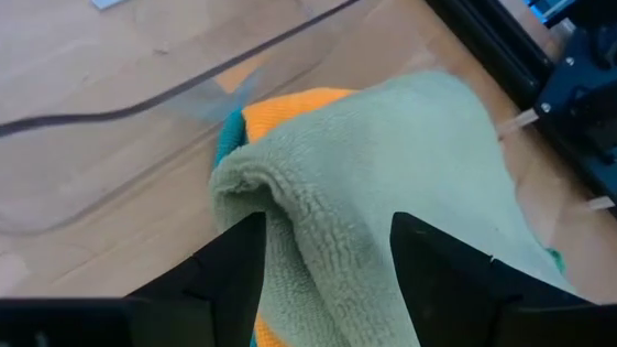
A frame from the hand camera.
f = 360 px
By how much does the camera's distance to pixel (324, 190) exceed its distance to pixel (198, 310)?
3.0in.
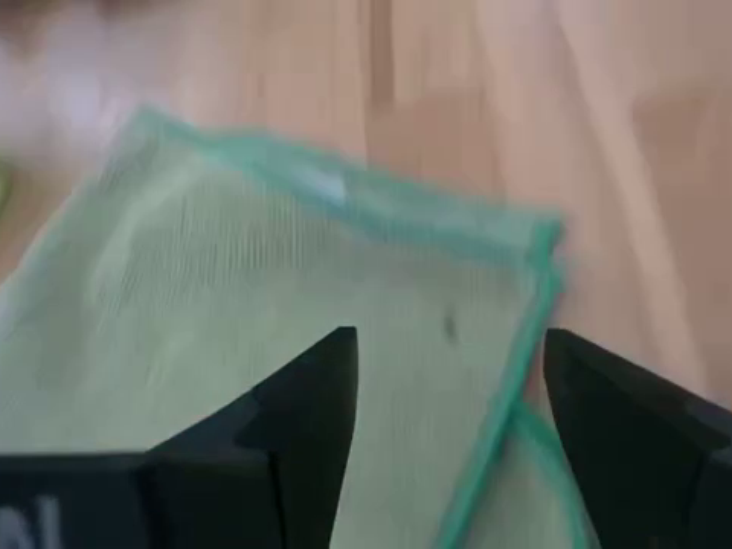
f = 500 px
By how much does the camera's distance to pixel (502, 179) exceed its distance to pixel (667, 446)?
4.1in.
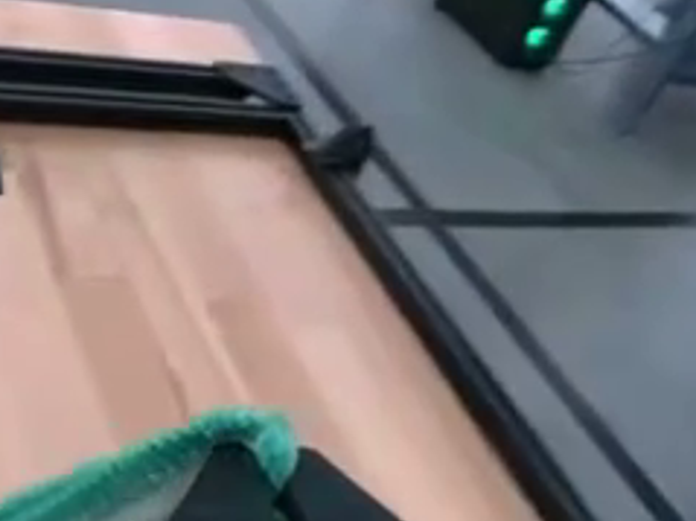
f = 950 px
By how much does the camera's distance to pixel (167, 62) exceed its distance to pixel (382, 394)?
7.6in.
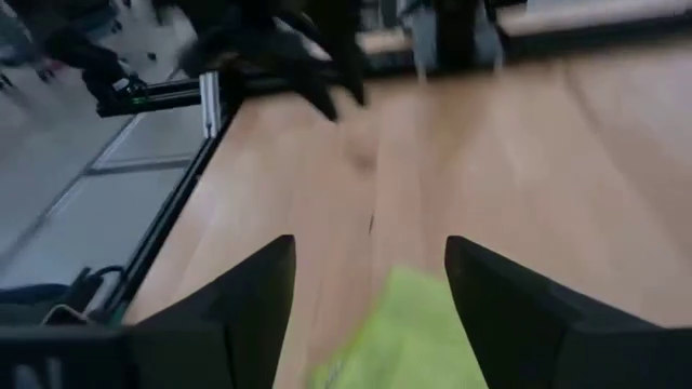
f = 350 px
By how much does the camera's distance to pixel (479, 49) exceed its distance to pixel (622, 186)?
7.4in.
